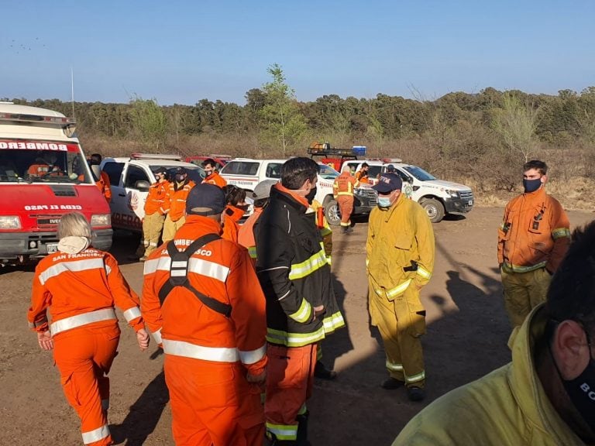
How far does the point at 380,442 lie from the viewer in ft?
12.5

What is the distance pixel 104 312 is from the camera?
3469 millimetres

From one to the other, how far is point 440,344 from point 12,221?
666 cm

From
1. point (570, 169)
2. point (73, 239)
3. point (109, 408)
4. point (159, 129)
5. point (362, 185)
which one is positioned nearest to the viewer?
point (73, 239)

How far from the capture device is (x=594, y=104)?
3170 cm

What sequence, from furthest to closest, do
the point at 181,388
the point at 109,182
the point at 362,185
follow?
the point at 362,185 → the point at 109,182 → the point at 181,388

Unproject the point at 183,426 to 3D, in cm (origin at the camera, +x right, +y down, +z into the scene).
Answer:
(-65, 116, 276)

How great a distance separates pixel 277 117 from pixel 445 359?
2639 centimetres

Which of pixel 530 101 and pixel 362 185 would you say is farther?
pixel 530 101

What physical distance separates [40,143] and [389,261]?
291 inches

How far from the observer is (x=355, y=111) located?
58969mm

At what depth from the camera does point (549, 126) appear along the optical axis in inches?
1715

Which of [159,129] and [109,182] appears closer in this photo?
[109,182]

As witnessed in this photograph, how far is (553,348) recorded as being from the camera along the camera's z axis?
3.64 ft

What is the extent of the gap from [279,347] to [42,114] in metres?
7.85

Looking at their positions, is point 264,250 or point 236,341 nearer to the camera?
point 236,341

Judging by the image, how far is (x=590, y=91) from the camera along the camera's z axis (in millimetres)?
37031

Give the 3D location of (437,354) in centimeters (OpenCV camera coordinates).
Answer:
(158, 149, 549)

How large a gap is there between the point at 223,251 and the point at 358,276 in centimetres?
663

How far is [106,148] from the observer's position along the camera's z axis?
3212cm

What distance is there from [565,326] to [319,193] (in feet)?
44.8

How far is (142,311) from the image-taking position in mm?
3225

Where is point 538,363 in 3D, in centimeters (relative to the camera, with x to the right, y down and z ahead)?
(56, 33, 113)
